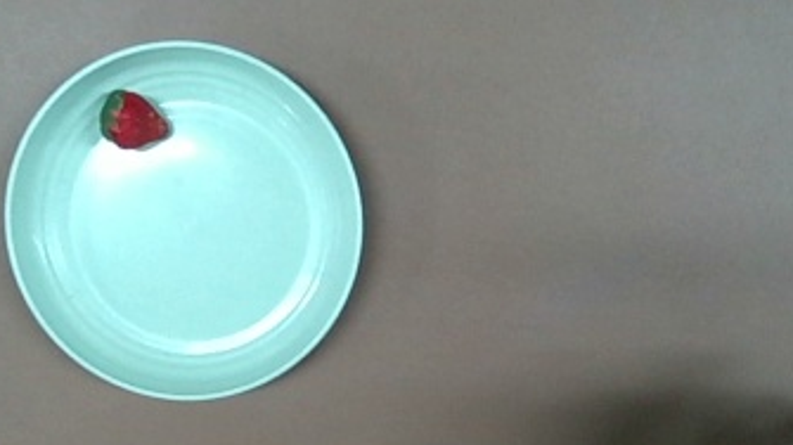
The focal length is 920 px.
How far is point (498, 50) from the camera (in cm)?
51.0
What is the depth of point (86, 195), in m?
0.521
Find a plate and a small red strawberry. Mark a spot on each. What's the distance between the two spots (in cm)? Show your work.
Plate: at (185, 266), depth: about 52.9 cm
Small red strawberry: at (133, 124), depth: about 49.2 cm
Difference in the image plane: about 7.7 cm
Depth difference = 52.9 - 49.2 = 3.7 cm
Straight-line distance = sqrt(difference in the image plane^2 + depth difference^2) = sqrt(7.7^2 + 3.7^2) = 8.5 cm
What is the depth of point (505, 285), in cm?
53.7
